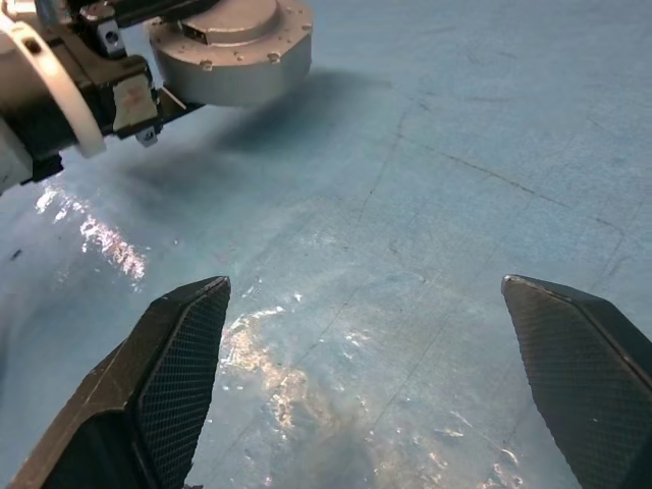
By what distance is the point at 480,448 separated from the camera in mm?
117

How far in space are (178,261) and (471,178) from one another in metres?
0.157

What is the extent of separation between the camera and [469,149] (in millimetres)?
198

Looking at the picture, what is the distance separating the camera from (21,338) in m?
0.222

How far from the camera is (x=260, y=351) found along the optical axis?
0.538ft

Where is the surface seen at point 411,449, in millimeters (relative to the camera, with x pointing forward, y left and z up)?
(123, -27, -63)

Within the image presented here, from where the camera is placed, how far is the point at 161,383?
0.214ft

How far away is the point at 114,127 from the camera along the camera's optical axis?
201 millimetres

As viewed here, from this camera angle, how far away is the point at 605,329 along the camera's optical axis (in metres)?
0.069

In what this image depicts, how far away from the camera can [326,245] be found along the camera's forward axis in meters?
0.189

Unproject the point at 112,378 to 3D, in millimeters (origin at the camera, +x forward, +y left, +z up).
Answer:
(63, 33, -21)

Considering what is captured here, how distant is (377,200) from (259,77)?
0.089 m

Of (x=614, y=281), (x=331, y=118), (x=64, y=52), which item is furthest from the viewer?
(x=331, y=118)

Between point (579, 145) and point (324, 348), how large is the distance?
142 mm

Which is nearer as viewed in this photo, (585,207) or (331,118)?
(585,207)

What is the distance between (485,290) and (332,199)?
0.092 metres

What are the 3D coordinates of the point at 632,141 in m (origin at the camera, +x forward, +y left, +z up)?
(0.167, -0.130, 0.044)

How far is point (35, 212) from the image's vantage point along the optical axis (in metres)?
0.313

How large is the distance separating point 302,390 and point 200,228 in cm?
12.3

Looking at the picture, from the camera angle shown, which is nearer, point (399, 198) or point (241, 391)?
point (241, 391)

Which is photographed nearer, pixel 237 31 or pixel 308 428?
pixel 308 428

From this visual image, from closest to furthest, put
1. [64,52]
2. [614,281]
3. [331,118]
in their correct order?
[614,281]
[64,52]
[331,118]
